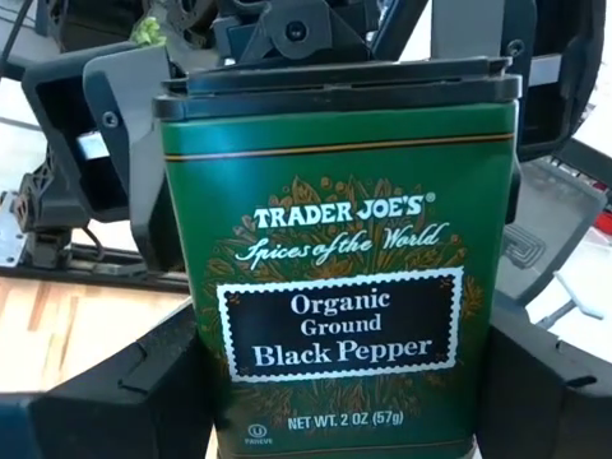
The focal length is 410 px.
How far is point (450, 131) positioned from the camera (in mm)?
63

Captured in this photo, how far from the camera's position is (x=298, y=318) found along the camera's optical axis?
7.2cm

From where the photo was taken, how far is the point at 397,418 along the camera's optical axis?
79 millimetres

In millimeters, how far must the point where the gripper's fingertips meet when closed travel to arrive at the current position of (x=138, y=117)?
89

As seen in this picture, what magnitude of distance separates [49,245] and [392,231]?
66.9cm

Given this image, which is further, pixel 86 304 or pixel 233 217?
pixel 86 304

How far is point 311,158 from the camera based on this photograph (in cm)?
6.3

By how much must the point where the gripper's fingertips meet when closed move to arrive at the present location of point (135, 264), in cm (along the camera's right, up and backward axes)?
(-30.0, -4.0, -59.0)

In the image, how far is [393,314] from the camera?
0.235ft

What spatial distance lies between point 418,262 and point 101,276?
67.7cm

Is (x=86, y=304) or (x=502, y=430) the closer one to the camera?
(x=502, y=430)

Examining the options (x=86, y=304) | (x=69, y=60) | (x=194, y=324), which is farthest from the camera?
(x=86, y=304)

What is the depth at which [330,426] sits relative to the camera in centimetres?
8.0

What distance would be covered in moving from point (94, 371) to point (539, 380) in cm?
7.0

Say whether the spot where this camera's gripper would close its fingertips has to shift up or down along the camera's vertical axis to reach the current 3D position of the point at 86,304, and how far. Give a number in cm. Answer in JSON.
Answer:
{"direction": "down", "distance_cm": 9.2}

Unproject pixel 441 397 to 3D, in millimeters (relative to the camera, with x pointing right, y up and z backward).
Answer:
(26, -32, -78)

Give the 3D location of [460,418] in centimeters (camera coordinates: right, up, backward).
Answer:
(3.0, -3.7, -8.1)

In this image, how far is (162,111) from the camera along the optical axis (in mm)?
61

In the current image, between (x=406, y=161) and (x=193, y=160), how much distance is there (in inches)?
1.28

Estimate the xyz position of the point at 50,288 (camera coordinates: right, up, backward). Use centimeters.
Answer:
(-38.3, -8.9, -60.3)

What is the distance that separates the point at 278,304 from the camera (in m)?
0.071

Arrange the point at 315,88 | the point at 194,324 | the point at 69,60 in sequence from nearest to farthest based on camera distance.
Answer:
the point at 315,88 → the point at 194,324 → the point at 69,60

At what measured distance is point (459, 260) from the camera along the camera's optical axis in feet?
0.229

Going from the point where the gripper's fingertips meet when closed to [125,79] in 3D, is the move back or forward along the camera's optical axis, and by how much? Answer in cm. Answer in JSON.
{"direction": "forward", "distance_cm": 2.4}

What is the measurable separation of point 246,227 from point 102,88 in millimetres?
98

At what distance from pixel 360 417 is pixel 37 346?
0.583m

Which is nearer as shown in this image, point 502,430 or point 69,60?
point 502,430
